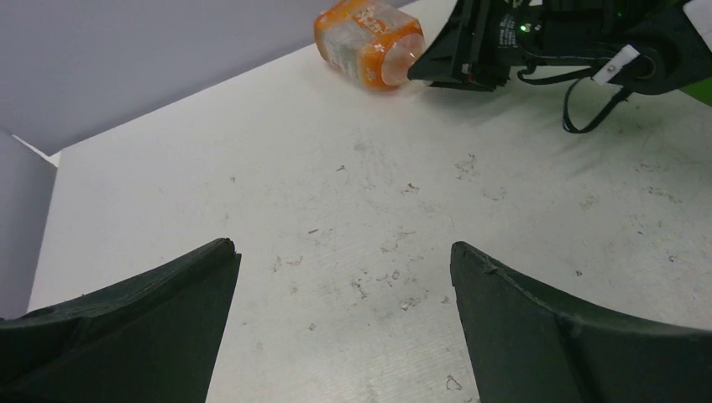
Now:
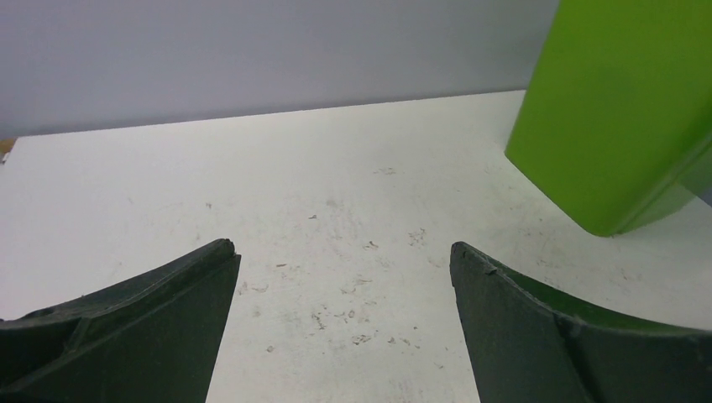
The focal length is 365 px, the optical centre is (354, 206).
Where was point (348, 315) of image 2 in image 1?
[392, 277]
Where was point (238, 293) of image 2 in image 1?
[273, 270]
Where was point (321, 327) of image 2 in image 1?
[364, 296]
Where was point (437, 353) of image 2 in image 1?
hidden
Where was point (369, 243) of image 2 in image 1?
[408, 186]
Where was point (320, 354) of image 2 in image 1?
[365, 326]
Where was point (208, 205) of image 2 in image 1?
[232, 179]
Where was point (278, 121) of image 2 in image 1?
[290, 64]
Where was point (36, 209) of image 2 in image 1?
[86, 217]
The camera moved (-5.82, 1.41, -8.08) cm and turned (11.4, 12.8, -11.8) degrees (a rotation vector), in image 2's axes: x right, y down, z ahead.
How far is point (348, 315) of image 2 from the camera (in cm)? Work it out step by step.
In image 1: (392, 277)
Lens distortion: small
Without the rotation = (392, 277) rotated by (-11.4, -12.8, 11.8) degrees = (286, 355)
Shift in x = 286 - 348 = -62 px
Pixels from centre = 286 - 354 = -68 px
Depth = (focal length * move right - pixels from centre * move ahead) / shift = (365 * (-5.82) - (-68) * (-8.08)) / (-62) = (-2124.3 - 549.44) / (-62) = -2673.74 / (-62) = 43.1 cm
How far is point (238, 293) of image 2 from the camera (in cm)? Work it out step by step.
In image 1: (273, 270)
Lens distortion: small
Without the rotation = (273, 270) rotated by (-11.4, -12.8, 11.8) degrees = (153, 327)
Shift in x = 153 - 238 = -85 px
Pixels from centre = 153 - 354 = -201 px
Depth = (focal length * move right - pixels from centre * move ahead) / shift = (365 * (-5.82) - (-201) * (-8.08)) / (-85) = (-2124.3 - 1624.08) / (-85) = -3748.38 / (-85) = 44.1 cm
